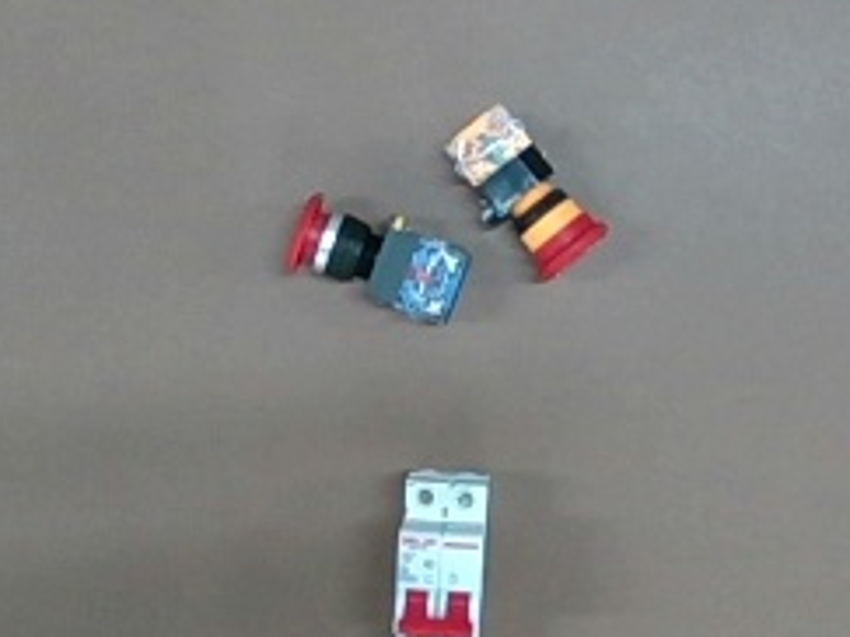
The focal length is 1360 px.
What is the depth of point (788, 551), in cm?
63.1
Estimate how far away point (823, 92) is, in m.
0.630
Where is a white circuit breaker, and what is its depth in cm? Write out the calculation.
Pixel: (445, 505)
Opposite edges: (396, 562), (484, 568)
Size in pixels = sqrt((484 - 396)**2 + (568 - 562)**2) = 88 px
Real size ~ 3.6 cm
Depth = focal length * real size / size in pixels = 1360 * 3.6 / 88 = 55.6 cm
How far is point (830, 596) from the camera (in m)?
0.632
